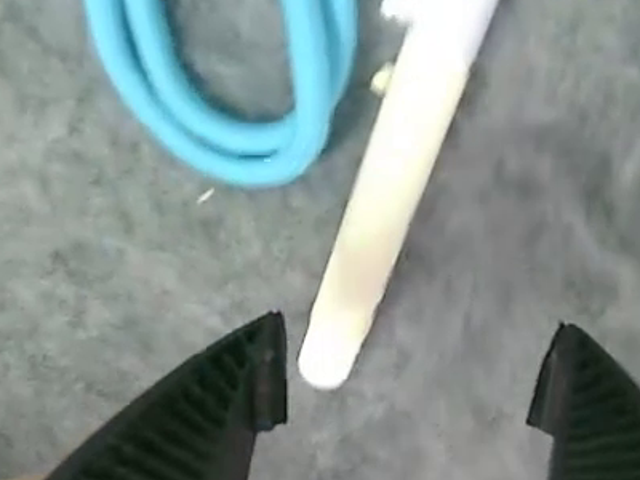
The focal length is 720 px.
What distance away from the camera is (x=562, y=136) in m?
0.131

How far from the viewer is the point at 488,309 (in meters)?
0.150

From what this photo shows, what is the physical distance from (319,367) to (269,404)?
0.036 m

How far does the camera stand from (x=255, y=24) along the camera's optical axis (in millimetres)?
125

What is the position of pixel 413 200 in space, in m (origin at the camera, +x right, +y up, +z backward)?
(0.017, 0.007, -0.134)

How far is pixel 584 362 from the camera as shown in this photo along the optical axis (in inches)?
4.52

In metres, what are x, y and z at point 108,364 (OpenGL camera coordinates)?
(-0.047, -0.028, -0.164)

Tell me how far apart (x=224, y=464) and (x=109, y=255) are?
0.067m

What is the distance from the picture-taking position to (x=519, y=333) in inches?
5.96

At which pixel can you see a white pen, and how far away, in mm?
(415, 114), 124 mm

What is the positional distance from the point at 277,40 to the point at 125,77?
1.07 inches

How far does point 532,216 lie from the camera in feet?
0.455

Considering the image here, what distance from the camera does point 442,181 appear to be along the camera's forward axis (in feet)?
0.449

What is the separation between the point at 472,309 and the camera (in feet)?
0.492

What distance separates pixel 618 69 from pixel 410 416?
0.087m

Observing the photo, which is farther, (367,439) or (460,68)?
(367,439)

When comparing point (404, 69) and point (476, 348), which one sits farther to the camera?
point (476, 348)

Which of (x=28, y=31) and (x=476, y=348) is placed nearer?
(x=28, y=31)
